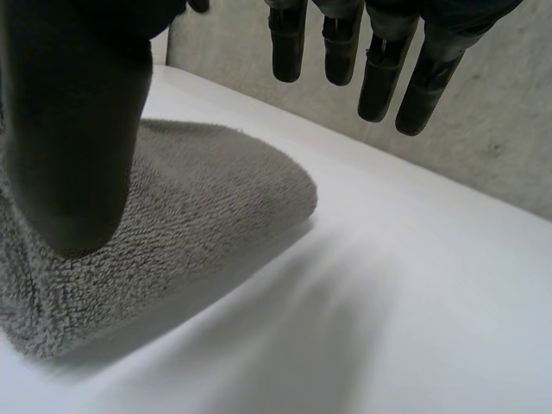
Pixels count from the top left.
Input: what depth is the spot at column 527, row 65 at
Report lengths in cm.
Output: 50.4 cm.
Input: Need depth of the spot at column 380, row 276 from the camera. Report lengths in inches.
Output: 11.4 in.
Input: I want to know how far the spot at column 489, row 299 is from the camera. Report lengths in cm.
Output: 29.9 cm.
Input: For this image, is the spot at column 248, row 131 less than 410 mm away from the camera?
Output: No.
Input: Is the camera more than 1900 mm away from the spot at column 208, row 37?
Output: No.
